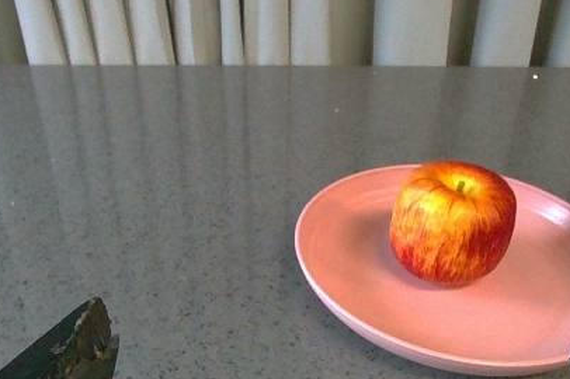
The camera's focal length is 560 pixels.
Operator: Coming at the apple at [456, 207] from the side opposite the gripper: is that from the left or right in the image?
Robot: right
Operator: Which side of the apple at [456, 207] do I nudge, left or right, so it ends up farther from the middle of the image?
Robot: left
